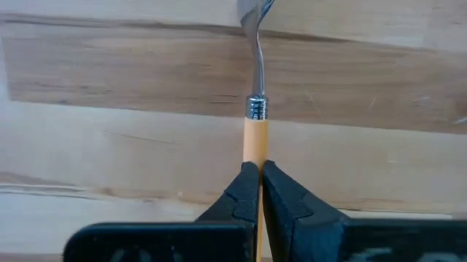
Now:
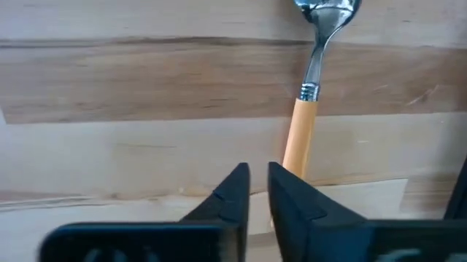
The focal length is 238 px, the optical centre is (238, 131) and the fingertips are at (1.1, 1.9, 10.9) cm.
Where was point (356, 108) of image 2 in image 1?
[388, 121]
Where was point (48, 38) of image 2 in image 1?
[59, 16]
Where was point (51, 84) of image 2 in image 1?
[57, 63]
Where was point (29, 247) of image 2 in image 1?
[28, 235]
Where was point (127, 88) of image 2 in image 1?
[133, 74]
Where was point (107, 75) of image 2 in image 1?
[114, 59]
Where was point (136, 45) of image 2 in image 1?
[147, 29]
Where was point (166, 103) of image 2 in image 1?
[172, 95]
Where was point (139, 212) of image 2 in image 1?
[134, 212]
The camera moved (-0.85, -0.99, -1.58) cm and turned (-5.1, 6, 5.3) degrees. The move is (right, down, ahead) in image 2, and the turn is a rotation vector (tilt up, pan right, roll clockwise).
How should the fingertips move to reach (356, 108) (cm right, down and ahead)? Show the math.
In image 1: (388, 121)
Lens distortion: small
With the camera's turn undone = (388, 121) rotated by (5.1, -6, -5.3) degrees = (354, 89)
Disparity in y = 89 - 108 = -19 px
Pixels from centre = 89 - 131 = -42 px
Depth = (focal length * move down - pixels from centre * move ahead) / disparity = (238 * (-0.99) - (-42) * (-1.58)) / (-19) = (-235.62 - 66.36) / (-19) = -301.98 / (-19) = 15.9 cm
Right of the camera = (x - centre x) * depth / focal length = (356 - 238) * 15.9 / 238 = 7.9 cm
Down from the camera = (y - centre y) * depth / focal length = (108 - 131) * 15.9 / 238 = -1.5 cm
Offset = (right, down, depth) - fingertips = (7.9, -1.5, 15.9) - (1.1, 1.9, 10.9) = (6.8, -3.4, 5.0) cm
Between the fingers? no
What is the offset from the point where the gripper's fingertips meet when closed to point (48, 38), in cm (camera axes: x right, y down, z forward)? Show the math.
In image 1: (59, 16)
Lens distortion: small
With the camera's turn undone = (59, 16) rotated by (5.1, -6, -5.3) degrees = (-7, -3)
Disparity in x = -7 - 48 = -55 px
Pixels from centre = -7 - 238 = -245 px
Depth = (focal length * move right - pixels from centre * move ahead) / disparity = (238 * (-0.85) - (-245) * (-1.58)) / (-55) = (-202.3 - 387.1) / (-55) = -589.4 / (-55) = 10.7 cm
Right of the camera ≈ -8.7 cm
Down from the camera ≈ -4.3 cm
Offset = (right, down, depth) - fingertips = (-8.7, -4.3, 10.7) - (1.1, 1.9, 10.9) = (-9.8, -6.2, -0.2) cm
Between the fingers? no
